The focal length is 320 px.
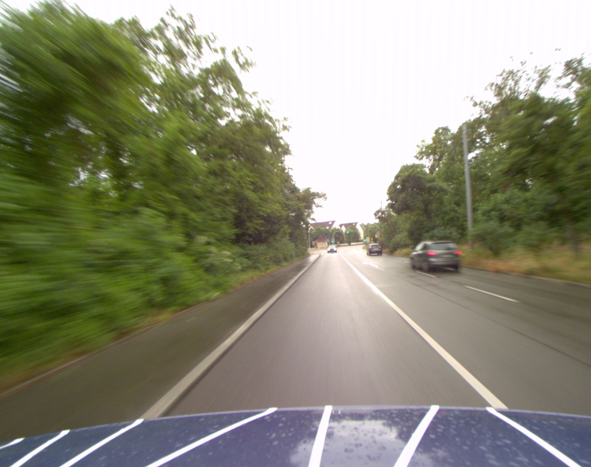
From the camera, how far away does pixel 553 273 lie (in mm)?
10044

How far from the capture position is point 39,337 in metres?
4.22

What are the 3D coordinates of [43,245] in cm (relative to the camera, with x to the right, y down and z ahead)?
(-371, 20, 515)

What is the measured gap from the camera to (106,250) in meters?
6.51

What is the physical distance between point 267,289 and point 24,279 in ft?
24.8

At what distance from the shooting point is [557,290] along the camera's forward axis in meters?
9.59

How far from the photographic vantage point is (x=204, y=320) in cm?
726

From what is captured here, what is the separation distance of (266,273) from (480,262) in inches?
451

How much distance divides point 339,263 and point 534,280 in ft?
51.4

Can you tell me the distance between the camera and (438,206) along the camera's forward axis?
27759 millimetres

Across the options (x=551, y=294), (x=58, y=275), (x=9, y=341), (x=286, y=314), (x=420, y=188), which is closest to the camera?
(x=9, y=341)

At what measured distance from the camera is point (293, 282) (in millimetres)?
13427

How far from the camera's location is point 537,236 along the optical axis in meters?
13.0

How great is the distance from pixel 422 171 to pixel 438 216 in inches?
167

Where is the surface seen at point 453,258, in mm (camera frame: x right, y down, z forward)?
(7158, 1115, 13411)

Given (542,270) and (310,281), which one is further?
(310,281)

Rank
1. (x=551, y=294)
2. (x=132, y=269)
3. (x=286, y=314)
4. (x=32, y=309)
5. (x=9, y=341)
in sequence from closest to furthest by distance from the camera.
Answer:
(x=9, y=341) → (x=32, y=309) → (x=132, y=269) → (x=286, y=314) → (x=551, y=294)

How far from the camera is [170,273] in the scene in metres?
7.64

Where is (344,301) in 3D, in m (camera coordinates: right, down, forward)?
(1.48, 1.99, 9.08)

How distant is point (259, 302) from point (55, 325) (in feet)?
15.7

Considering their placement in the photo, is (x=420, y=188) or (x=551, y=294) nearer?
(x=551, y=294)

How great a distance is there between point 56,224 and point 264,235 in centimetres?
1359

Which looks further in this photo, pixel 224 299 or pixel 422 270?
pixel 422 270
